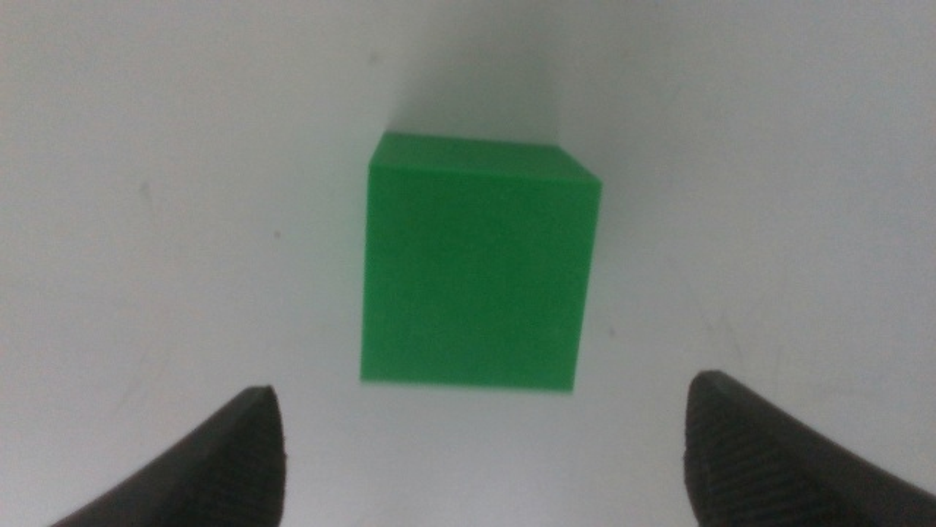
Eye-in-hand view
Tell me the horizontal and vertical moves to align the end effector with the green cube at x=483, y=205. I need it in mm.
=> Needs 2 millimetres to the left and 31 millimetres up to point at the green cube.
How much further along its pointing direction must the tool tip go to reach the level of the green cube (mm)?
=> Around 33 millimetres to go.
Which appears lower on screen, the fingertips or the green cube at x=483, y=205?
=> In the camera image, the fingertips appear lower than the green cube at x=483, y=205.
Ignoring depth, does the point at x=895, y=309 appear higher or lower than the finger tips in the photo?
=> The point at x=895, y=309 is higher in the photo.
